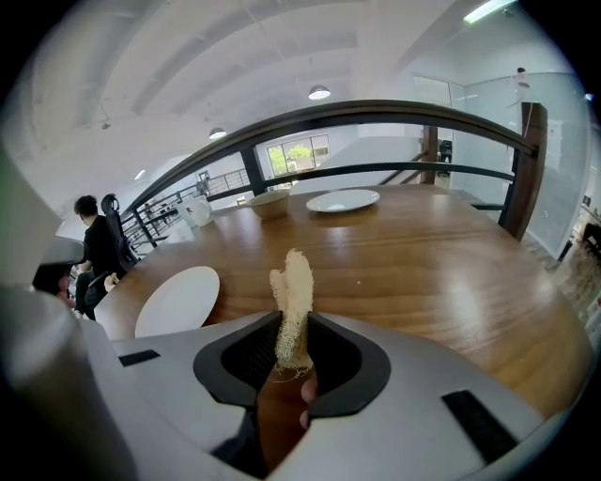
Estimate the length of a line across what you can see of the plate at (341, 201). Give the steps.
Physical size ≈ 17.2 cm
Opposite edges: (306, 205), (380, 196)
Size in the image = √((380 − 306)² + (205 − 196)²) = 75 px
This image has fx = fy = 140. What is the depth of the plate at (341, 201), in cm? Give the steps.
Distance from the camera = focal length × physical size ÷ size in the image = 140 × 17.2 ÷ 75 = 32.1 cm
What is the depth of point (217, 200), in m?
0.656
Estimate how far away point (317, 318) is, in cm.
8.7
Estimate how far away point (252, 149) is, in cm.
49.4
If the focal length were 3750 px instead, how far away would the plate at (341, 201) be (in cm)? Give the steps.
Distance from the camera = focal length × physical size ÷ size in the image = 3750 × 17.2 ÷ 75 = 860.0 cm
